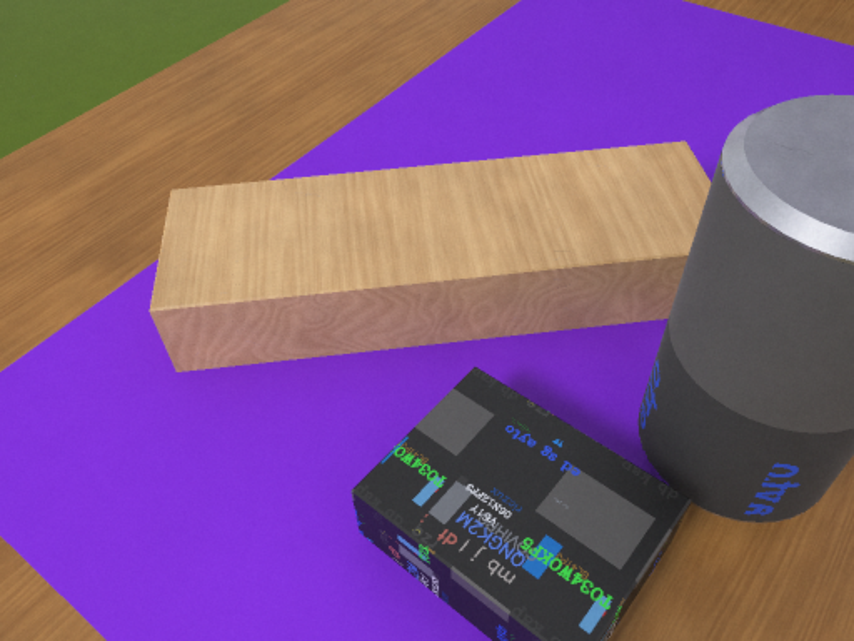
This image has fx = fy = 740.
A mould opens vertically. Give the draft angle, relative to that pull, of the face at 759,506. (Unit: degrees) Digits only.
0
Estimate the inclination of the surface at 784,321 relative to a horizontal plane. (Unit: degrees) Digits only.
90
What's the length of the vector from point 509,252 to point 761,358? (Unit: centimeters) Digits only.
11.2
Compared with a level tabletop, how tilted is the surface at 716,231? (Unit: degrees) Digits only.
90
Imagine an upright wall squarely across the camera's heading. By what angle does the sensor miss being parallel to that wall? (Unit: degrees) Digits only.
48
